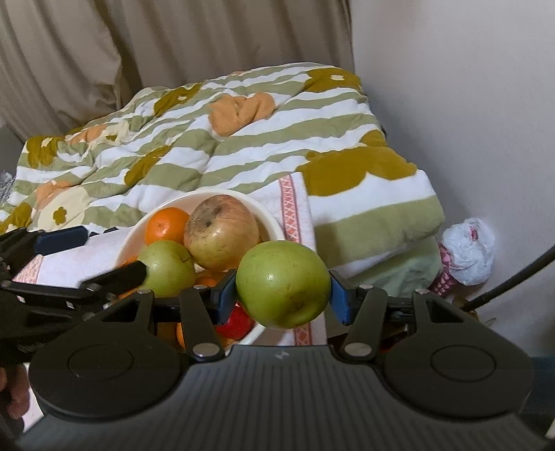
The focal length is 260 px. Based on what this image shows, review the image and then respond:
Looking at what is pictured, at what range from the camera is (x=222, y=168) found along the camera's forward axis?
66.6 centimetres

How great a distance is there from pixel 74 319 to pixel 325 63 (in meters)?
1.426

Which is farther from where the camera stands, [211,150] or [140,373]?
[211,150]

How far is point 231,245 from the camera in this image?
0.212m

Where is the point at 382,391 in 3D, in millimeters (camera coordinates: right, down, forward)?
(21, 37, 41)

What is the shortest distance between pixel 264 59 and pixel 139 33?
2.168ft

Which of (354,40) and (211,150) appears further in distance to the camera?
(354,40)

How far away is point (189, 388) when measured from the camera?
42mm

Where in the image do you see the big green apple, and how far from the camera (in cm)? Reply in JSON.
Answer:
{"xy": [283, 284], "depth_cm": 10.8}

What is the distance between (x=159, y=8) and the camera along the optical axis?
0.830 metres

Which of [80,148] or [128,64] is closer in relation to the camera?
[80,148]

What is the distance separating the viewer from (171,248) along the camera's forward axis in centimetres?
19.8

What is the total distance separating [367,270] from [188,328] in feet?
1.381

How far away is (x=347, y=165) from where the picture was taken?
439mm

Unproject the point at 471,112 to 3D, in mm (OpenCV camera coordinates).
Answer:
(425, -225, 430)

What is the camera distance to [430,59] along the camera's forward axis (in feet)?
1.649

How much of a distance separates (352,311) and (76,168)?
1.114m

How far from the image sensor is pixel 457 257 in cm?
48.0
